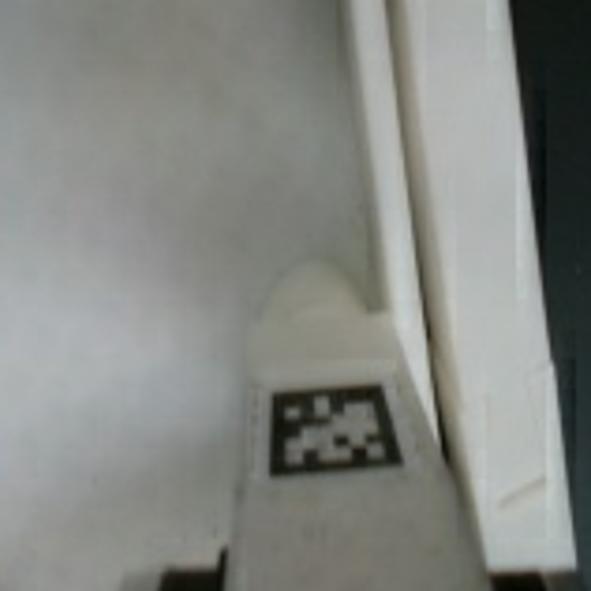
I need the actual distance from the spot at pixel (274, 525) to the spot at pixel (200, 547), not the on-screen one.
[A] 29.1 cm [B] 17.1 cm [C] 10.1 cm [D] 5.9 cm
[C] 10.1 cm

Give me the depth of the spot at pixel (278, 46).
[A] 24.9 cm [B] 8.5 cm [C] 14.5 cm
[C] 14.5 cm

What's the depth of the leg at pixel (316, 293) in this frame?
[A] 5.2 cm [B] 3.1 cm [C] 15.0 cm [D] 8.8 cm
[C] 15.0 cm

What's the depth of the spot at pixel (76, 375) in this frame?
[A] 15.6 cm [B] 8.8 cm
[A] 15.6 cm

